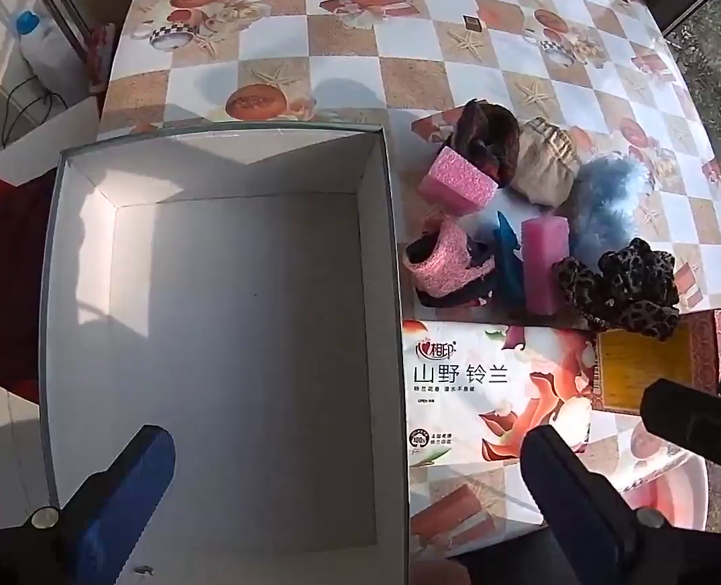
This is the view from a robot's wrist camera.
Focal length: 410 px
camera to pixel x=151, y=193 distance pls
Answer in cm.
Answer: 27.8 centimeters
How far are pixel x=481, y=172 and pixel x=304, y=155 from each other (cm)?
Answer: 11.9 centimeters
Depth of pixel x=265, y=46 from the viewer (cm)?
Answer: 33.2 centimeters
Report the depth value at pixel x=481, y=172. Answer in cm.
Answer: 26.5 centimeters
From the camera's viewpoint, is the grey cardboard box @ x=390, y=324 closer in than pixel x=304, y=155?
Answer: yes
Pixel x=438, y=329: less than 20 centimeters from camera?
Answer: no
